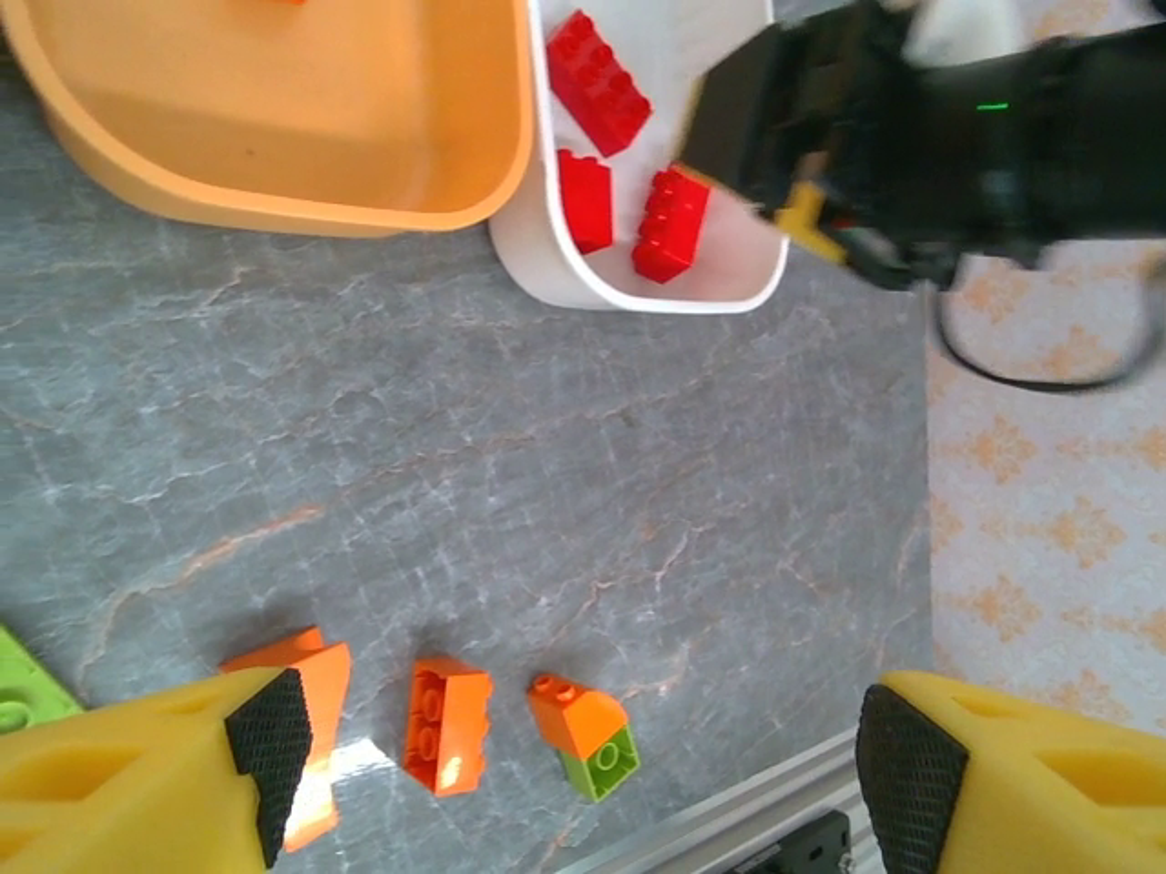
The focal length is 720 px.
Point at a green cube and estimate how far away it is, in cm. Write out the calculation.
Pixel: (596, 774)
Edge pixels: (569, 781), (637, 753)
Span in pixels = sqrt((637 - 569)**2 + (781 - 753)**2) = 74 px
Real span ~ 3.7 cm
Distance from the camera = focal length * real span / span in pixels = 720 * 3.7 / 74 = 36.0 cm
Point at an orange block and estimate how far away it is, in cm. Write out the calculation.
Pixel: (576, 718)
Edge pixels: (528, 700), (615, 735)
Span in pixels = sqrt((615 - 528)**2 + (735 - 700)**2) = 94 px
Real span ~ 4.4 cm
Distance from the camera = focal length * real span / span in pixels = 720 * 4.4 / 94 = 33.7 cm
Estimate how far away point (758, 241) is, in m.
0.388
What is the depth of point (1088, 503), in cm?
56.8
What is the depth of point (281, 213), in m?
0.218
